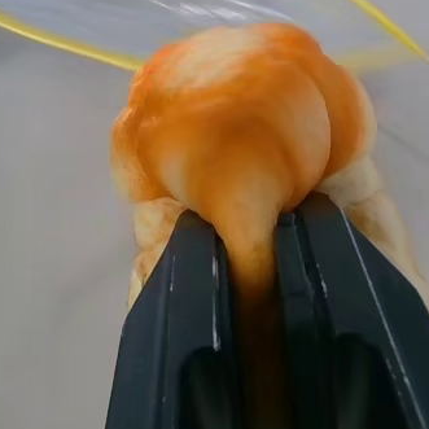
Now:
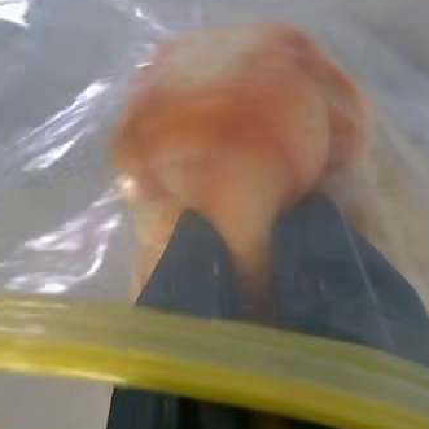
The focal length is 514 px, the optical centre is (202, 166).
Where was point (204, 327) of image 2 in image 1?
moved
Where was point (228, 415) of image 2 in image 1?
on the gripper
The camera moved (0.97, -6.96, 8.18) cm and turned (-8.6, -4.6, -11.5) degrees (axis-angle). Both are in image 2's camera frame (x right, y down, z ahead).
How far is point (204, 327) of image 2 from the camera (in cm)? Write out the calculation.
Same point in image 1: it moved, so can't triangulate
Depth by eye ≈ 8.3 cm
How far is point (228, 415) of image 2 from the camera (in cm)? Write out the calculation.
Same point in image 1: it moves with the camera, so can't triangulate
Depth by eye ≈ 7.3 cm
